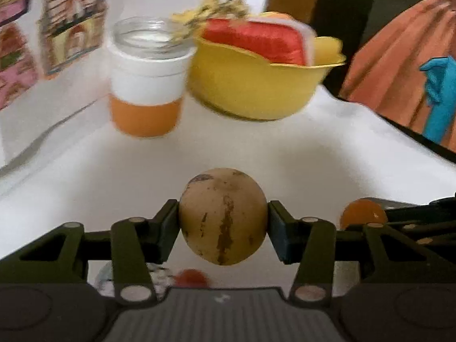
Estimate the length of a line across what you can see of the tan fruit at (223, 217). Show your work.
True span: about 4.9 cm
Endpoints: (223, 168), (223, 265)
Apparent span = 265 - 168 = 97 px
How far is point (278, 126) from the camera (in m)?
0.366
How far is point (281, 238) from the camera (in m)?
0.120
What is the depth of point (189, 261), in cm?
20.1
